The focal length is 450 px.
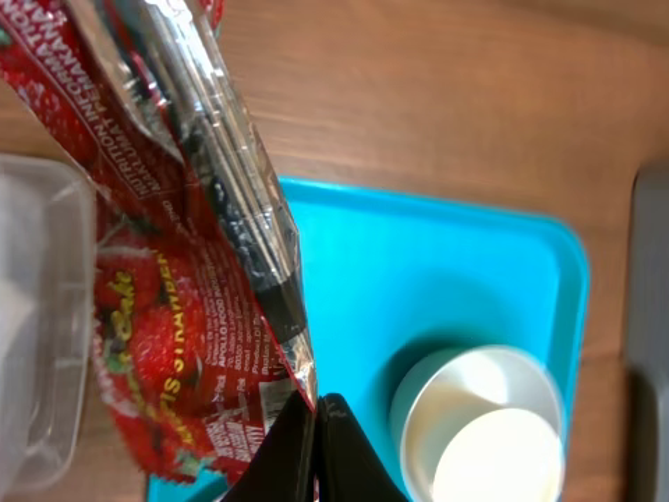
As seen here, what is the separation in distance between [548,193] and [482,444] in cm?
20.6

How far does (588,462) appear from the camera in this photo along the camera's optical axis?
1.267 ft

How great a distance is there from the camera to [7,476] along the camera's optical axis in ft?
0.83

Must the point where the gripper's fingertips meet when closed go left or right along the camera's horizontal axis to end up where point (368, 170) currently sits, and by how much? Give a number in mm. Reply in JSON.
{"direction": "right", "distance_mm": 28}

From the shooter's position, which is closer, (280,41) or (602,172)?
(280,41)

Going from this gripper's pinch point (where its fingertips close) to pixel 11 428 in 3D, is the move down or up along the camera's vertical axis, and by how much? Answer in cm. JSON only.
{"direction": "down", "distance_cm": 6.7}

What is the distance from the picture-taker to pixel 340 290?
1.020 ft

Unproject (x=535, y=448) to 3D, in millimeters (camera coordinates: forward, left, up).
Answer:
(259, -114, -112)

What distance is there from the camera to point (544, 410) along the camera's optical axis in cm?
31.2

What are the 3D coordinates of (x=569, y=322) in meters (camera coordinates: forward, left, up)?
(0.357, -0.182, -0.056)

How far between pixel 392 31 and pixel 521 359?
0.24 meters

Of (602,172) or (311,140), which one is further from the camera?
(602,172)

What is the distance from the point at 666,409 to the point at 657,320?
6.8 centimetres

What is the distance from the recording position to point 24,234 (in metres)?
0.25

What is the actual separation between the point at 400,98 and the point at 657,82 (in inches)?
9.34

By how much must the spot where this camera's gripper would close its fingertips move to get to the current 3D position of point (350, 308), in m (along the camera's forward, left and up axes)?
(0.219, -0.015, -0.006)

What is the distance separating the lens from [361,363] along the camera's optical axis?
0.32 metres

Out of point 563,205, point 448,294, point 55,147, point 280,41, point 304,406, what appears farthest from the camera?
point 563,205

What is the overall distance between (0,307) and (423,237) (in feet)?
0.86

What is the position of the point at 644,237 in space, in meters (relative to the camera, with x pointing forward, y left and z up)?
(0.376, -0.253, 0.011)

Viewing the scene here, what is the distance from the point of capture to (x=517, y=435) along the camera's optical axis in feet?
0.84

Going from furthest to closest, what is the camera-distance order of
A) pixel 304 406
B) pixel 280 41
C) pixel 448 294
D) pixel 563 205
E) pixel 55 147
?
pixel 563 205 > pixel 448 294 > pixel 280 41 > pixel 55 147 > pixel 304 406

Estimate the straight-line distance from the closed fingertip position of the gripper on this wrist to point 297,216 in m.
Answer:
0.21

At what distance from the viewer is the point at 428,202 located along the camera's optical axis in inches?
12.37

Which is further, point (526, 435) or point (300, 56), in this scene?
point (300, 56)

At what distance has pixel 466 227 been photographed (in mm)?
336

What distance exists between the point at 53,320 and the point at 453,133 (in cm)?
29.1
